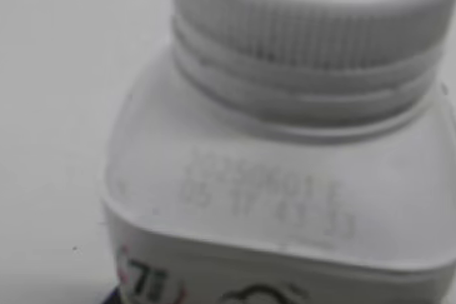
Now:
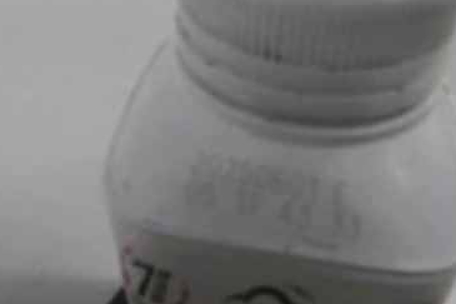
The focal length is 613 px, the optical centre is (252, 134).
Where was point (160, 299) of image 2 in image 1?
on the gripper
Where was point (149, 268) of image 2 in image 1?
on the gripper
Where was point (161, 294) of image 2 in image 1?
on the gripper
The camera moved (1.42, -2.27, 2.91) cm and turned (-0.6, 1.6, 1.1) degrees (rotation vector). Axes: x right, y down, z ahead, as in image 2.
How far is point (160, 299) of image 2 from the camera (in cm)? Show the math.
In image 1: it moves with the camera, so can't triangulate
Depth by eye ≈ 8.6 cm
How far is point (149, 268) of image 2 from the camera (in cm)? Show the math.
In image 1: it moves with the camera, so can't triangulate
Depth by eye ≈ 8.4 cm
